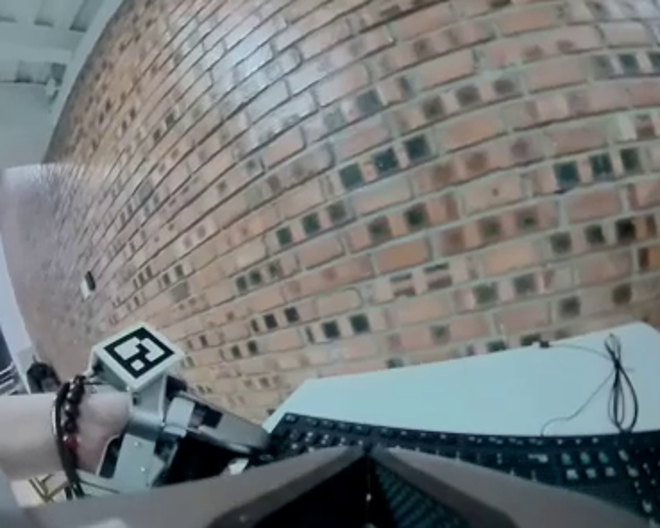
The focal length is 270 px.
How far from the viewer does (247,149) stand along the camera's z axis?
2.089 feet

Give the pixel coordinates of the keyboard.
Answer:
(541,453)

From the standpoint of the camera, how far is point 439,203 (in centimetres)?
47.2

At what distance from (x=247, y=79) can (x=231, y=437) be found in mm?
726

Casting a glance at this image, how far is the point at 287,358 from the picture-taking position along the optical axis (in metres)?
0.699

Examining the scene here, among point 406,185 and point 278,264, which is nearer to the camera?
point 406,185

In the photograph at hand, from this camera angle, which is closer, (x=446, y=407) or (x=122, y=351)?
(x=122, y=351)

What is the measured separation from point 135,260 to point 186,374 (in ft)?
1.594

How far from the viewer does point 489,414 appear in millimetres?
308

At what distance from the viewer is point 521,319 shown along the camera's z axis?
0.427 meters

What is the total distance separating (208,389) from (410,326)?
811mm

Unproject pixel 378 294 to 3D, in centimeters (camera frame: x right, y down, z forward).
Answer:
(10.0, 6.2, 55.3)

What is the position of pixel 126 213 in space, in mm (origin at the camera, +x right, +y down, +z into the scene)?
(-774, -216, 940)

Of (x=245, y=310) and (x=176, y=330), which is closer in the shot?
(x=245, y=310)

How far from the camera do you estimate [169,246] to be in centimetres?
83.8

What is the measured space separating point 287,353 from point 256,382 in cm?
18.7

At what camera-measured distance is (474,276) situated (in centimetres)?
46.0

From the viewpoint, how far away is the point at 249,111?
0.618 m
